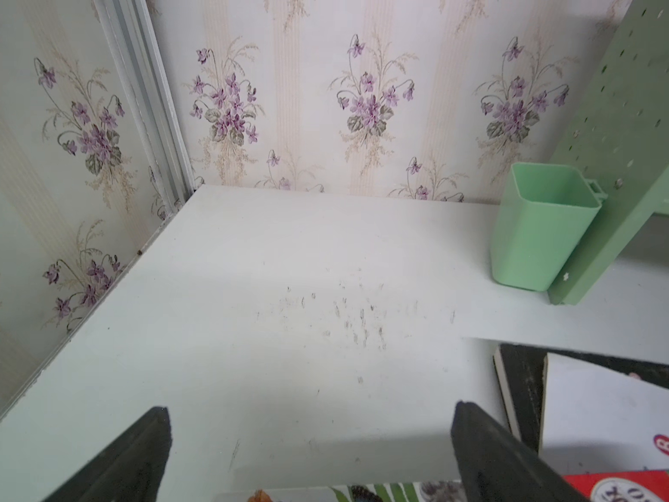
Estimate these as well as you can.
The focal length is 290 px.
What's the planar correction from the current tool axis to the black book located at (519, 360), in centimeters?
right 16.7; down 9.0
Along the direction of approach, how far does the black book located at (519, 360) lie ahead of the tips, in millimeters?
113
